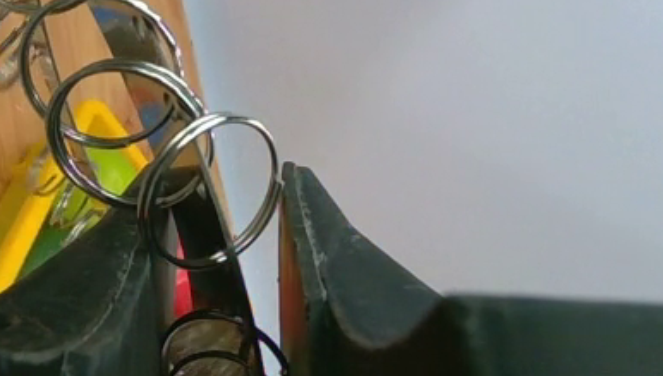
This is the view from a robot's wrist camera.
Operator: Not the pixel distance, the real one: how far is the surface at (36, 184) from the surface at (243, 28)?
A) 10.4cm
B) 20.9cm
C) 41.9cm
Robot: C
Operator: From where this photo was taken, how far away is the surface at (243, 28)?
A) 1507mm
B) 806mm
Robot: B
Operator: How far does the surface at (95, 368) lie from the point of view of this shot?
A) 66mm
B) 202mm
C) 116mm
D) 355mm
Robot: A
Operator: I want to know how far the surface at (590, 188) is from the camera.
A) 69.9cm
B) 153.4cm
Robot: A
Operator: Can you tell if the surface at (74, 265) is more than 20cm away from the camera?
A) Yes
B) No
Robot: B
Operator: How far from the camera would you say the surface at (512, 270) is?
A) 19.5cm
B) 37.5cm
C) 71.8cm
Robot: C
